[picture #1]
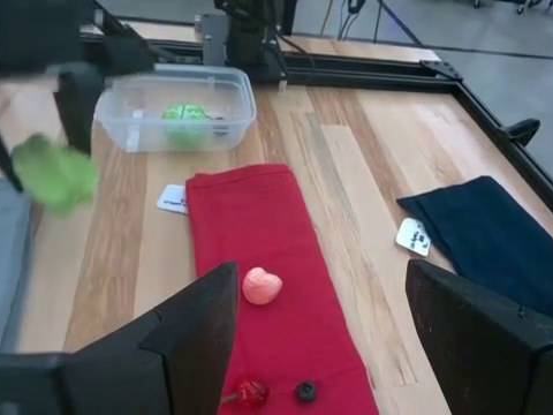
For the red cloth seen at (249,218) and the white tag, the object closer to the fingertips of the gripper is the red cloth.
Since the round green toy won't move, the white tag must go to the left in the image to meet it.
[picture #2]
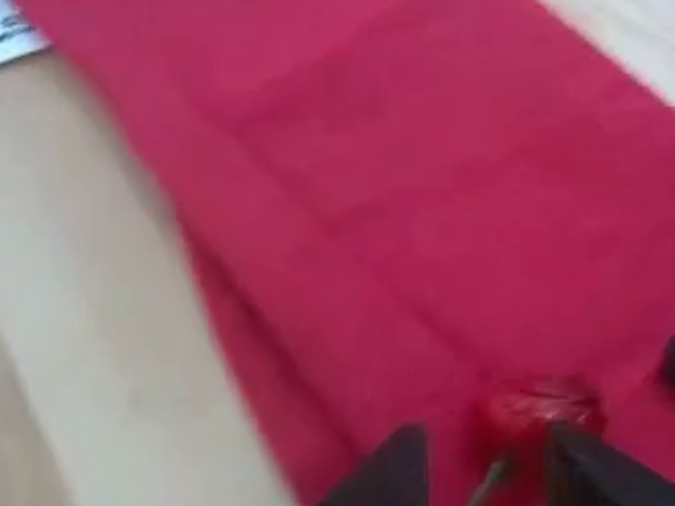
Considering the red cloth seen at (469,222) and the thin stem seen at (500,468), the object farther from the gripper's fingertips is the red cloth.
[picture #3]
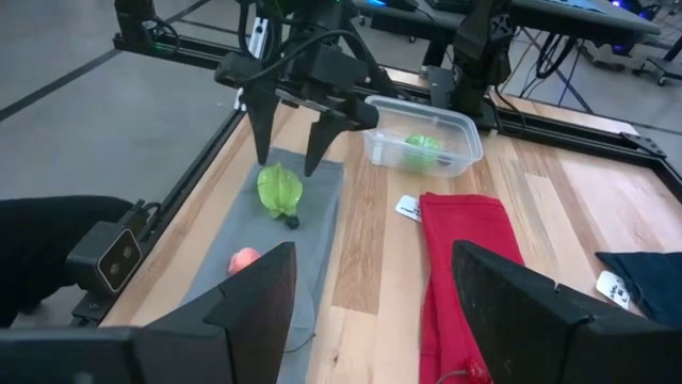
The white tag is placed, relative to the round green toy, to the right in this shot.
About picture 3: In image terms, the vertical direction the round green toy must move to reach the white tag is down.
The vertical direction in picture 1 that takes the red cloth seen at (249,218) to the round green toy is up.
